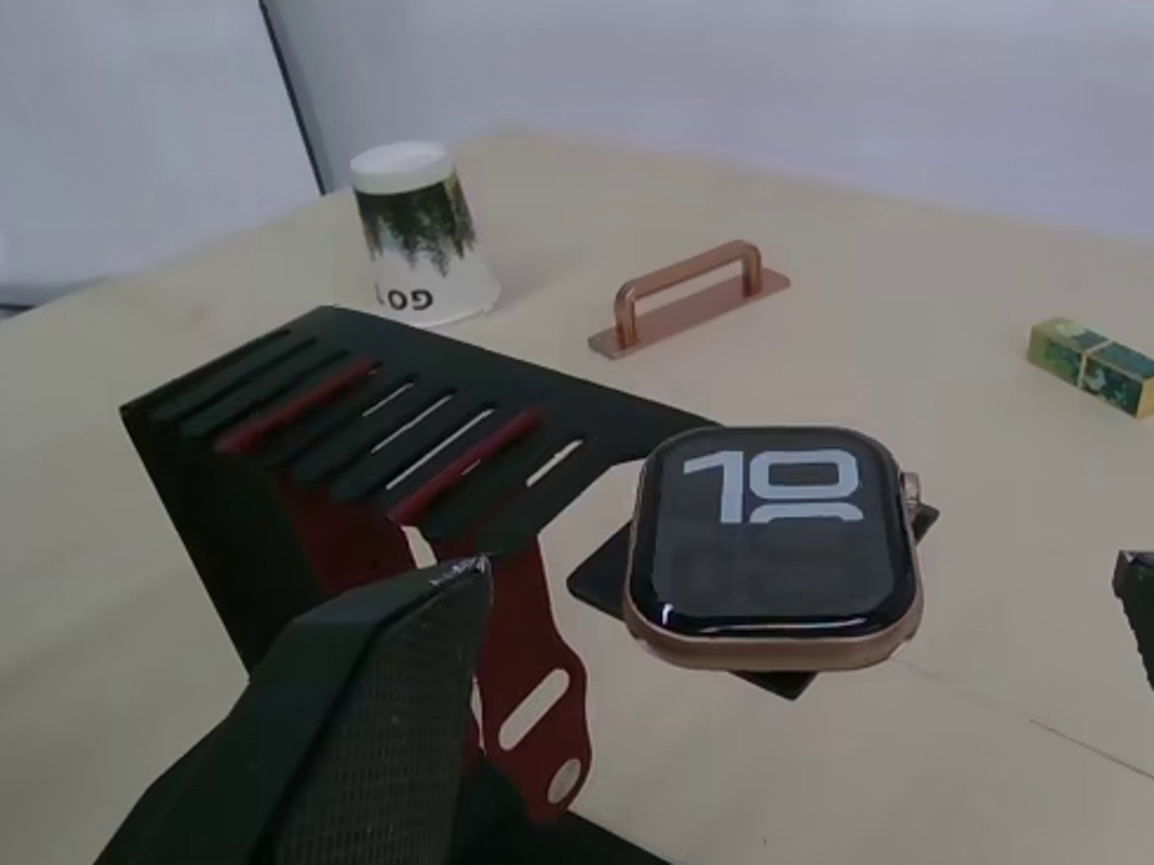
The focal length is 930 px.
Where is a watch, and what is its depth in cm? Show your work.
Position in the image: (769, 562)
Endpoints: (631, 548), (915, 548)
Size in pixels = 915 - 631 = 284 px
Actual size ≈ 3.1 cm
Distance from the camera = focal length * actual size / size in pixels = 930 * 3.1 / 284 = 10.2 cm
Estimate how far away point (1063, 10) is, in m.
0.678
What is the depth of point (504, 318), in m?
0.558
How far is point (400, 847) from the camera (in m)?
0.076
